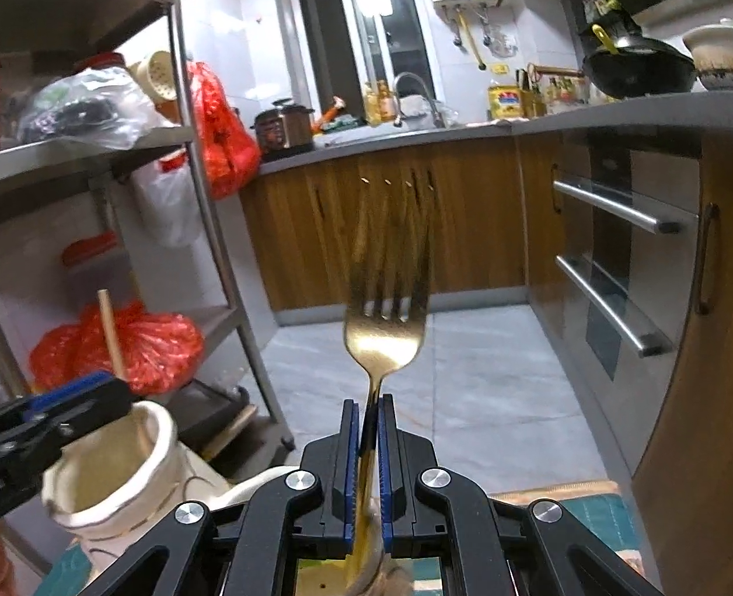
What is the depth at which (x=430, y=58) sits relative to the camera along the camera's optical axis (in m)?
1.67

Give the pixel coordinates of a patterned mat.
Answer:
(578, 509)

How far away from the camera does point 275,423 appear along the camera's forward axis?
0.93m

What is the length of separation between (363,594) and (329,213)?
148.0 centimetres

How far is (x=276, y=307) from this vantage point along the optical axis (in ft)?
5.69

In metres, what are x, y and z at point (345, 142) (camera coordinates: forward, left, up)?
(1.838, 0.114, 0.855)

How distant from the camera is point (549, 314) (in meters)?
1.18

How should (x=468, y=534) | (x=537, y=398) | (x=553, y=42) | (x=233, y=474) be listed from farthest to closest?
1. (x=553, y=42)
2. (x=537, y=398)
3. (x=233, y=474)
4. (x=468, y=534)

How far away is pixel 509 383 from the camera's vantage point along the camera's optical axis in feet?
3.50

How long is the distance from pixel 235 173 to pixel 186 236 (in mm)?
374

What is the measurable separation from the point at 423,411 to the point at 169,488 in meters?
0.99

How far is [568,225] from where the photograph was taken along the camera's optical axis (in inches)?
33.96

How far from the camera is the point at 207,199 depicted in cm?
71.2

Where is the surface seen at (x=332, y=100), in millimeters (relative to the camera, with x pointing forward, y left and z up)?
(1903, 200, 1176)

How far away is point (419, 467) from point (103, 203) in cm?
102.7

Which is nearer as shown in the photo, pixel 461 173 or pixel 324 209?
pixel 461 173

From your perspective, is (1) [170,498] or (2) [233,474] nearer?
(1) [170,498]

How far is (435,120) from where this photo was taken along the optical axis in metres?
1.65
